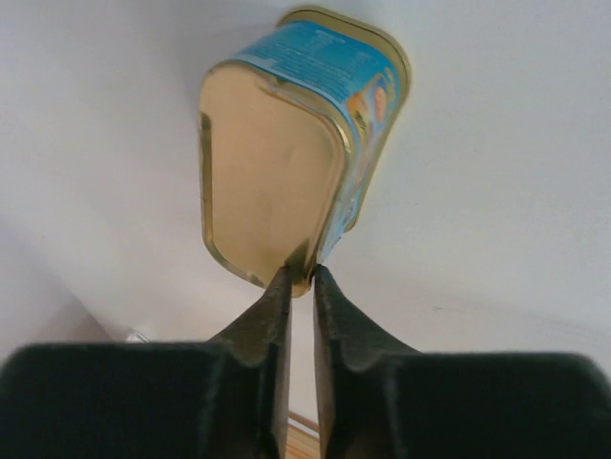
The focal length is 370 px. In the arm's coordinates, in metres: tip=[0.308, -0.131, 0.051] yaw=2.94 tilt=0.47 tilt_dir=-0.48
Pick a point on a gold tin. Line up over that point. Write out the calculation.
Gold tin: pixel (298, 110)
Spot straight below the gripper: (345, 205)
Offset right in the image ≈ 0.000 m
Offset up in the image ≈ 0.070 m
Image right, in the arm's axes = (cos(yaw), sin(yaw)) = (cos(2.94), sin(2.94)) = (-0.980, 0.200)
Image up, in the arm's axes = (-sin(yaw), cos(yaw)) = (-0.200, -0.980)
Move = offset right * image right + offset up * image up = 0.000 * (-0.980, 0.200) + 0.070 * (-0.200, -0.980) = (-0.014, -0.069) m
Target = tip + move = (0.308, -0.131) + (-0.014, -0.069) = (0.294, -0.200) m
Length of the move = sqrt((-0.014)^2 + (-0.069)^2) = 0.070 m
Lined up to begin with (within 0.02 m)? 0.070 >= 0.02, so no
